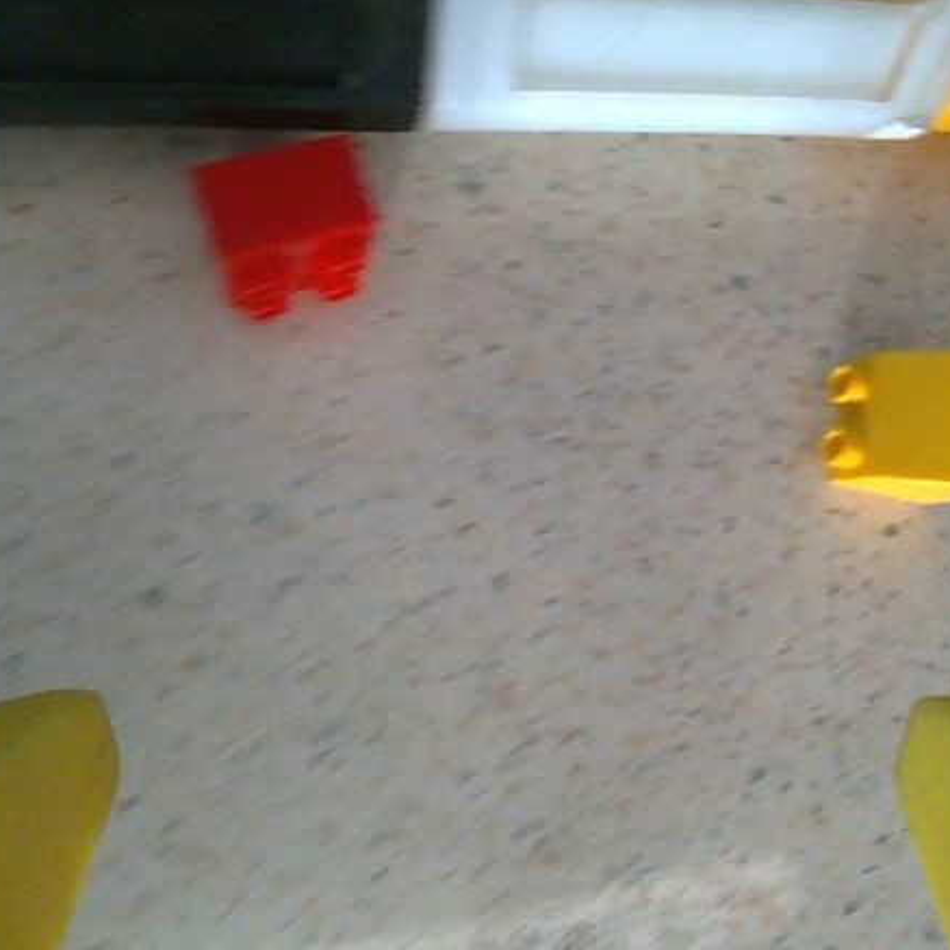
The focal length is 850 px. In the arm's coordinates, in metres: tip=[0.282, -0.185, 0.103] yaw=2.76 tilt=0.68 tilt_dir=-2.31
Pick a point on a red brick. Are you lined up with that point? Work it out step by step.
Red brick: at (285, 224)
Where the gripper would land if lowered vertically: (387, 652)
Error right in the picture ≈ -0.025 m
Error up in the picture ≈ 0.081 m
Picture right, in the arm's axes = (cos(yaw), sin(yaw)) = (cos(2.76), sin(2.76)) = (-0.928, 0.372)
Picture up, in the arm's axes = (-sin(yaw), cos(yaw)) = (-0.372, -0.928)
Move = error right × picture right + error up × picture up = -0.025 × (-0.928, 0.372) + 0.081 × (-0.372, -0.928) = (-0.007, -0.084) m
Target = tip + move = (0.282, -0.185) + (-0.007, -0.084) = (0.275, -0.269) m
Length of the move = √((-0.007)² + (-0.084)²) = 0.084 m
Lined up (within 0.02 m)? 0.084 ≥ 0.02, so no
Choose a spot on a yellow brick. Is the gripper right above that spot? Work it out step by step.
Yellow brick: at (927, 426)
Where the gripper would land if lowered vertically: (387, 652)
Error right in the picture ≈ 0.120 m
Error up in the picture ≈ 0.050 m
Picture right, in the arm's axes = (cos(yaw), sin(yaw)) = (cos(2.76), sin(2.76)) = (-0.928, 0.372)
Picture up, in the arm's axes = (-sin(yaw), cos(yaw)) = (-0.372, -0.928)
Move = error right × picture right + error up × picture up = 0.120 × (-0.928, 0.372) + 0.050 × (-0.372, -0.928) = (-0.130, -0.002) m
Target = tip + move = (0.282, -0.185) + (-0.130, -0.002) = (0.152, -0.187) m
Length of the move = √((-0.130)² + (-0.002)²) = 0.130 m
Lined up (within 0.02 m)? 0.130 ≥ 0.02, so no
